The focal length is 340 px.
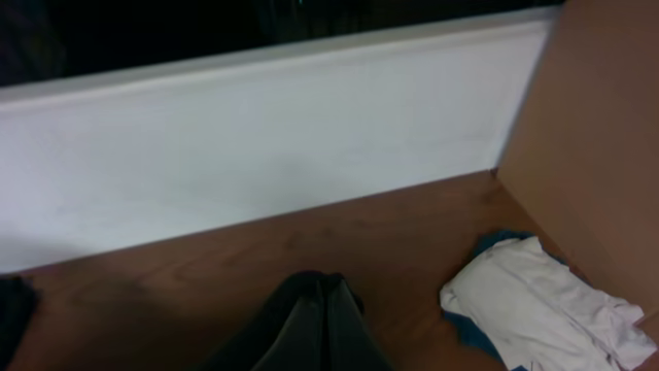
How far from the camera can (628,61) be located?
1.682 feet

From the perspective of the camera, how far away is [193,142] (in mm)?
617

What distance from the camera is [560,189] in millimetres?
676

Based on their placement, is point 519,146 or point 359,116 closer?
point 359,116

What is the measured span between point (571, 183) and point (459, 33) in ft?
1.20

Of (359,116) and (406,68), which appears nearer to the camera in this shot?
(406,68)

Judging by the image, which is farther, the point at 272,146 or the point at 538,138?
the point at 538,138

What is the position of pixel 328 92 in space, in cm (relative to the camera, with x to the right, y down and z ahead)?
(0.5, -16.8, 61.6)

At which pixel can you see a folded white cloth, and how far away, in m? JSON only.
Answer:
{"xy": [535, 300], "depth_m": 0.550}

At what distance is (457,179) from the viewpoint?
0.86m

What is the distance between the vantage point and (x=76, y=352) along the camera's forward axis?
0.59m

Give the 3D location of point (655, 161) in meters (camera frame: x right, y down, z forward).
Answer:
(0.493, -0.034, 0.497)

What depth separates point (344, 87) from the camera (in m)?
0.62

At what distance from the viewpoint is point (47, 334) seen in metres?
0.62

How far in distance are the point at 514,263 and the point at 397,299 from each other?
21.9cm

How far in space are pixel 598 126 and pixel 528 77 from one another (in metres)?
0.19

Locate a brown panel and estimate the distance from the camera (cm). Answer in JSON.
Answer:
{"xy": [597, 135], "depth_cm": 57.9}

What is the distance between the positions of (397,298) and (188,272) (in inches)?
17.03

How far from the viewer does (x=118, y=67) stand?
55.9cm
